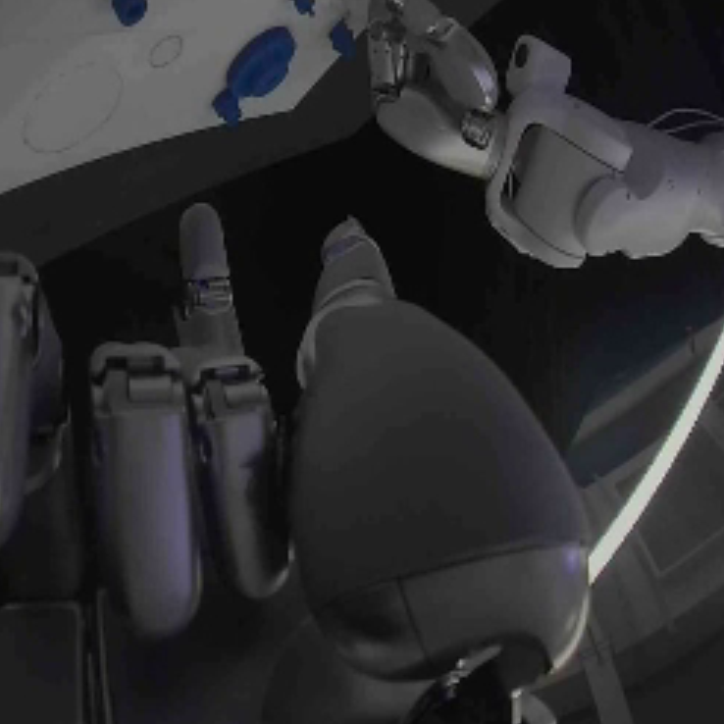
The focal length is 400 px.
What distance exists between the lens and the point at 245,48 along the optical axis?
23.8cm

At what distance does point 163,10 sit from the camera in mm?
139

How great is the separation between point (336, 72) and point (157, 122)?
10.19 inches

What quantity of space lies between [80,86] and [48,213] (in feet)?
0.40

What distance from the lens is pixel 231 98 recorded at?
27.2cm

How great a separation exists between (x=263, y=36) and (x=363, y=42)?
19.5 cm

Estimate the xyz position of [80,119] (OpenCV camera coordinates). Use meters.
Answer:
(-0.161, -0.112, 0.171)

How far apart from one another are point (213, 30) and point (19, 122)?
126mm

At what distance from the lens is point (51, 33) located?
0.10m

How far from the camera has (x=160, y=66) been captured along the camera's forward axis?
19.0 cm

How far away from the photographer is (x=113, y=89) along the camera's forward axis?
0.569 ft

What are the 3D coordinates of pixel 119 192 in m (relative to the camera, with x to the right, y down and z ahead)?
(-0.215, -0.119, 0.293)

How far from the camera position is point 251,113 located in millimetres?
351

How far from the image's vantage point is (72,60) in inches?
5.19

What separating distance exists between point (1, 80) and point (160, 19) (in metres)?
0.08

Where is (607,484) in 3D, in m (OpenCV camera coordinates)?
(1.423, 0.581, 2.052)

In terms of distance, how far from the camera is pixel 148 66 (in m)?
0.18
